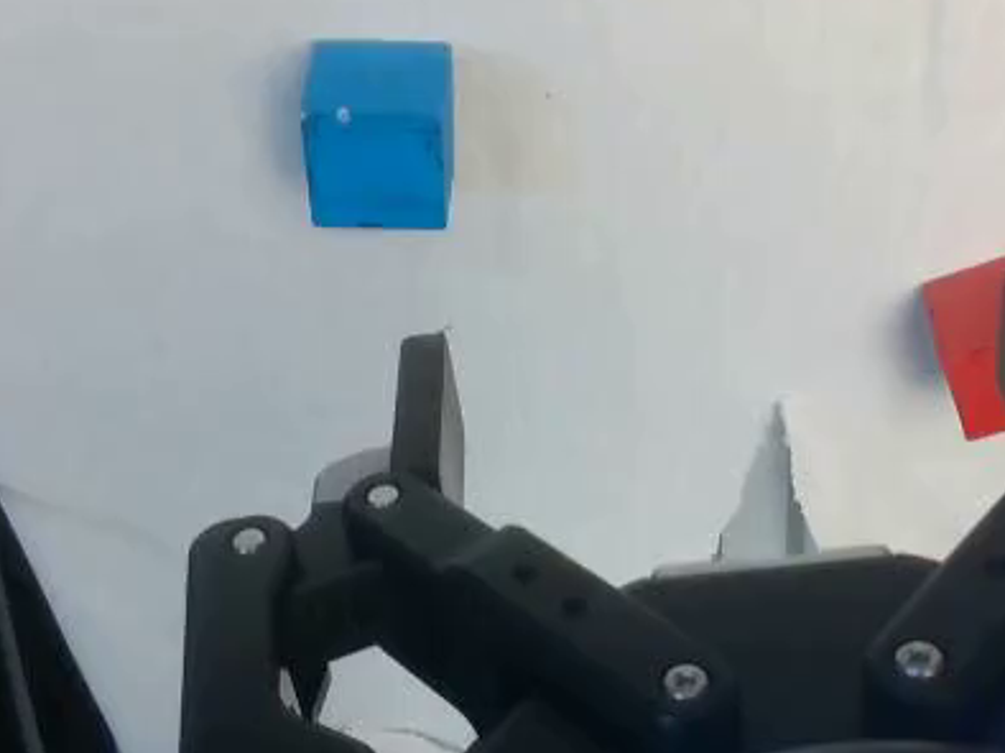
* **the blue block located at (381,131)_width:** 53 millimetres
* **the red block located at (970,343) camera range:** 621 millimetres
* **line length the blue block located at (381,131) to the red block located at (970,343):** 250 millimetres
